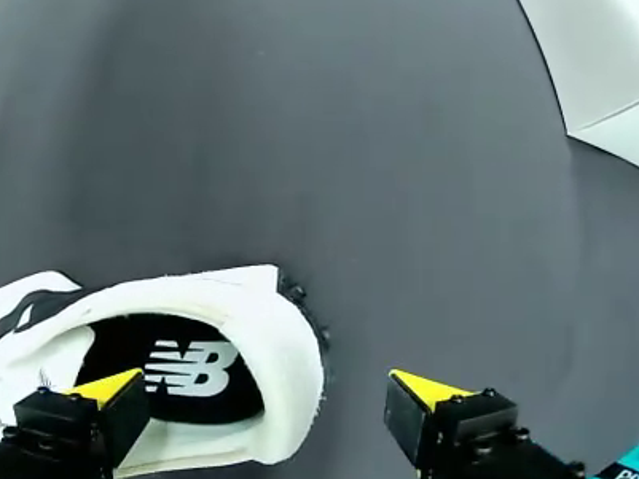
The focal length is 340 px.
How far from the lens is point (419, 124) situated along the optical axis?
0.226 metres

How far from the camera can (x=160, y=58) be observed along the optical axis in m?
0.205

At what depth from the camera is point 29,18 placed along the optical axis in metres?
0.191

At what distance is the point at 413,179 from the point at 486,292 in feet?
0.320

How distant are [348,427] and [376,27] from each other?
0.300m

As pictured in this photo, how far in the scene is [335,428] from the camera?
0.650ft

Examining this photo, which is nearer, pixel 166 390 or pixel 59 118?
pixel 166 390

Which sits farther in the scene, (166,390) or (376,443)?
(376,443)

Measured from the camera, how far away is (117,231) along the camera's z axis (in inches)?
7.46

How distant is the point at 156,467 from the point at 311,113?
0.726 ft

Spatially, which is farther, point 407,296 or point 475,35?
point 475,35

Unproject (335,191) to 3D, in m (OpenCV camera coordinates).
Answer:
(0.011, -0.030, 0.212)

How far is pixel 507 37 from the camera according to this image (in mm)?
255

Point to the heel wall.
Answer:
(284, 347)

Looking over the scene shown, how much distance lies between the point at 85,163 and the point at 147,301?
14.7 cm

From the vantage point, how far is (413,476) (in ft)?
0.664

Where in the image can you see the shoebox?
(595, 15)

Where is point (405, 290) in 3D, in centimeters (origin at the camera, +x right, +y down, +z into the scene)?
(5.7, 3.3, 21.3)

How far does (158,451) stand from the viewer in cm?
11.1
